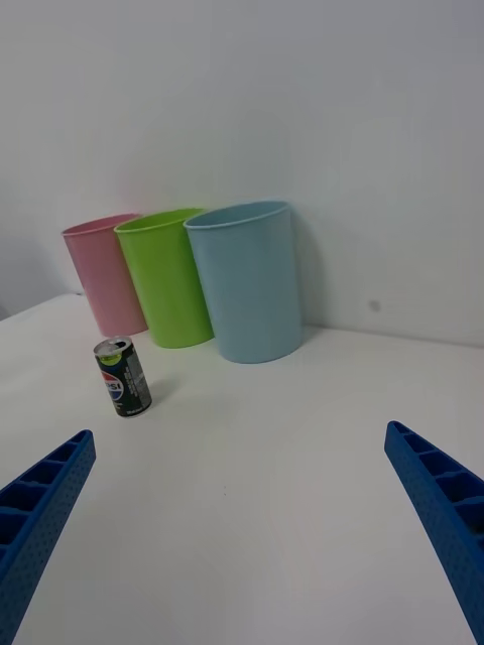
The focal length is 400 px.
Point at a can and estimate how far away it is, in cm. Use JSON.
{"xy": [124, 377], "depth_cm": 52.4}
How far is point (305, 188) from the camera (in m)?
0.603
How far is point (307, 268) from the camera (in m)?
0.663
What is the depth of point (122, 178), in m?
0.827
